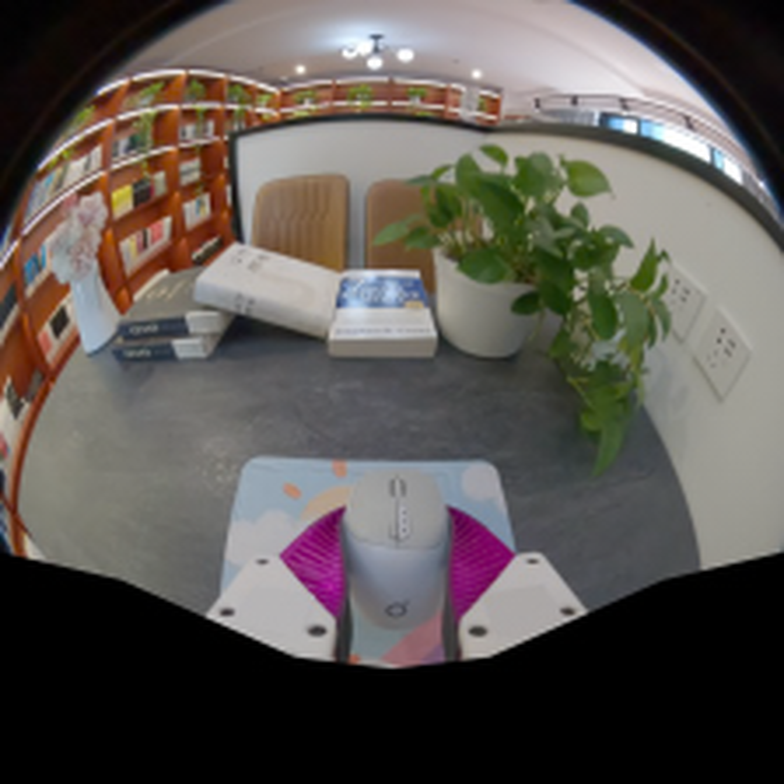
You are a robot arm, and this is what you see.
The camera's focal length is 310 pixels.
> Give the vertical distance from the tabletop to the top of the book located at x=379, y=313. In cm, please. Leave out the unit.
3.2
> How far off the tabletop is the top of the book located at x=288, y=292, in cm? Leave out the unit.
10.4
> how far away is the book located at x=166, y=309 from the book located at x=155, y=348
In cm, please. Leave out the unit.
6.3
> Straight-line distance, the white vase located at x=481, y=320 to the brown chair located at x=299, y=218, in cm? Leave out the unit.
105.9
